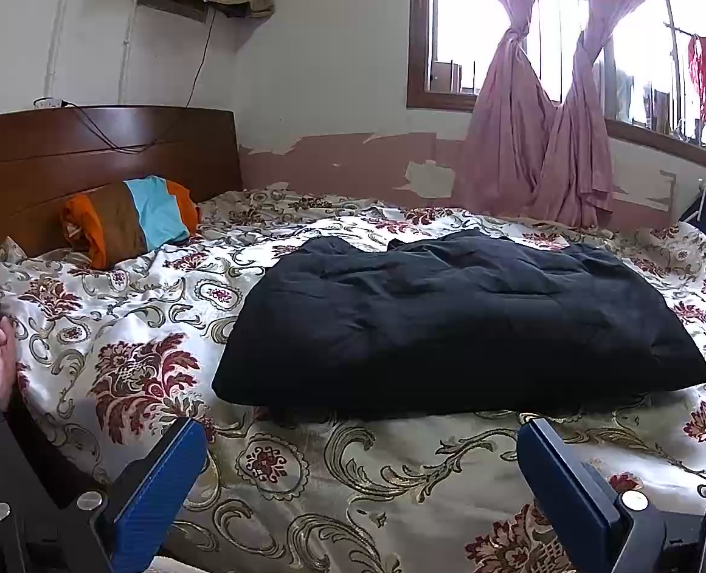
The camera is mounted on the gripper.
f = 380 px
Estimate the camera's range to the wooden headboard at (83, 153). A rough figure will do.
956 mm
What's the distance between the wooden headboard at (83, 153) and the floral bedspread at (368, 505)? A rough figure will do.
1304 mm
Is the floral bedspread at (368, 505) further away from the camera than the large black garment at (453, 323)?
no
